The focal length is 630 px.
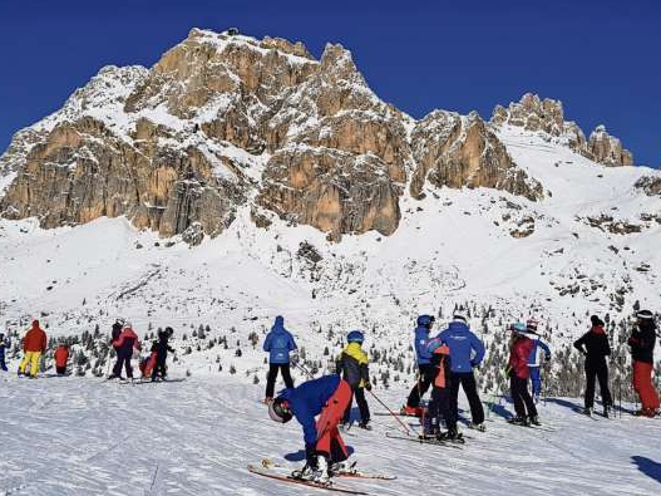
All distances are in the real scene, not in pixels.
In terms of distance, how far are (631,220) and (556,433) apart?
56.1 meters

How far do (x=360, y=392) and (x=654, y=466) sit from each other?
4.95 m

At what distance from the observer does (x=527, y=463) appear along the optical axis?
9980 mm

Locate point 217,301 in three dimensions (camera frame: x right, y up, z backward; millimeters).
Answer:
(-8347, -3976, -46378)

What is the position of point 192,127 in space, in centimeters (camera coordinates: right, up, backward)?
(-1514, 1320, -6876)

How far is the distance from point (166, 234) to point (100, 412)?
161 ft

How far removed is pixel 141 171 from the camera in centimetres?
6640

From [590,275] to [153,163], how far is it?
4373cm

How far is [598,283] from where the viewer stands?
158 feet

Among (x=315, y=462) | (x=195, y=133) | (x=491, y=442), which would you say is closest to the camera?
(x=315, y=462)

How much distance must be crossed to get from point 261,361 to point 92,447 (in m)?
21.3

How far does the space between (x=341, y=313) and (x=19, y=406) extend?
32087 mm

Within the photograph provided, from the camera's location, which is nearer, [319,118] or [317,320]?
[317,320]

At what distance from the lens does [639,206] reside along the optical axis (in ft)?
215

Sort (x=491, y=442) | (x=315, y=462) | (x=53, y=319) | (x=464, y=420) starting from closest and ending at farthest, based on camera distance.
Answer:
(x=315, y=462) → (x=491, y=442) → (x=464, y=420) → (x=53, y=319)

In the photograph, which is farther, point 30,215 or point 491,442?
point 30,215

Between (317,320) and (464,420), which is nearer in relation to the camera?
(464,420)

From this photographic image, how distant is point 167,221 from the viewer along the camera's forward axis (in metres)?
61.4

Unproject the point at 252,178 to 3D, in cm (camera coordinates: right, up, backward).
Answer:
(-826, 731, -6662)

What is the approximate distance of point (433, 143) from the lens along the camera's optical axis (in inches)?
2774

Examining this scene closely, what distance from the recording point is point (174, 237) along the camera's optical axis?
60062 millimetres

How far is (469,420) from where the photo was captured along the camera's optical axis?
1426cm

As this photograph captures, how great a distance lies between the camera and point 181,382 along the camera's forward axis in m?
21.6
